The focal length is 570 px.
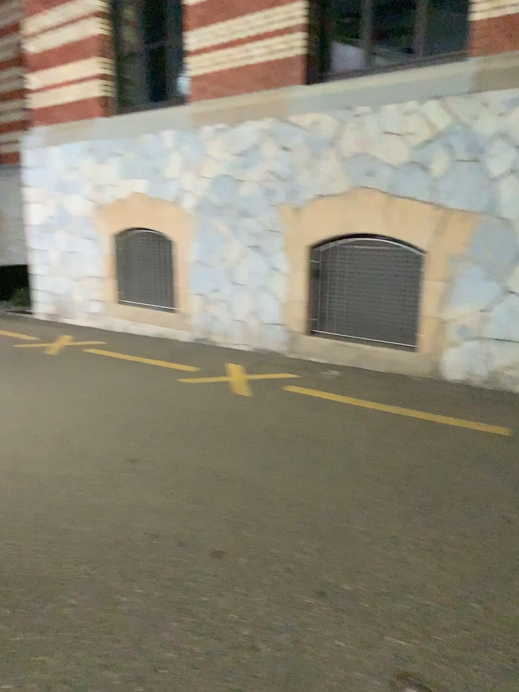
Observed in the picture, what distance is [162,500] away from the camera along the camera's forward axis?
3.31m

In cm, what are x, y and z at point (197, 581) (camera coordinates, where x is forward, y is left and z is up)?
(256, 27, -108)

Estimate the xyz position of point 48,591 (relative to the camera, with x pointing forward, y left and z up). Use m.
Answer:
(2.53, 0.92, -1.12)

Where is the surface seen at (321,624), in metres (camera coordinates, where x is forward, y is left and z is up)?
(2.26, -0.25, -1.13)

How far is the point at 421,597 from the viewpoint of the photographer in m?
2.40

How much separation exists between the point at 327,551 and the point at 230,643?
0.73 metres

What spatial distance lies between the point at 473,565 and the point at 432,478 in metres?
0.88

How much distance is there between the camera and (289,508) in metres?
3.17

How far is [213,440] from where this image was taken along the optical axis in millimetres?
4141

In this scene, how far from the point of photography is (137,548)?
2822mm

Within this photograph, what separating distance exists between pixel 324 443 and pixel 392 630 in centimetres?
186

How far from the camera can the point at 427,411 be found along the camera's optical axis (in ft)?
15.1

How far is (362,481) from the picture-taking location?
3453 millimetres

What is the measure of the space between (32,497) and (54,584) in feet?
3.03

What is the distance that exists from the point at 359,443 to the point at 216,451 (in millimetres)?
1001

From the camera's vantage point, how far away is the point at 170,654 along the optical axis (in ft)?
6.98

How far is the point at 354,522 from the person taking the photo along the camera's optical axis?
3.00 meters
